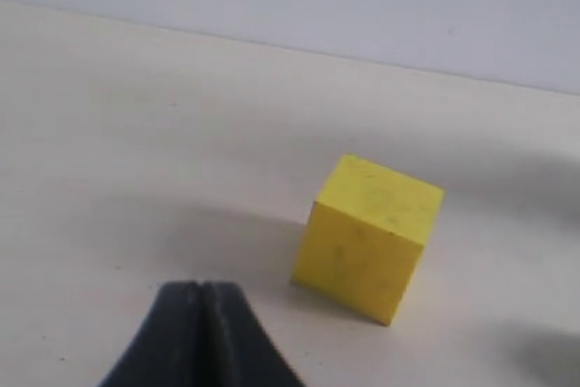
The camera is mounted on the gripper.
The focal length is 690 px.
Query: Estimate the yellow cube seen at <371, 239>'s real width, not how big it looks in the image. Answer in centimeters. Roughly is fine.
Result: 6 cm or so.
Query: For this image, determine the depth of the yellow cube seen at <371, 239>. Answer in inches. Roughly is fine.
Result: That's 14 in.
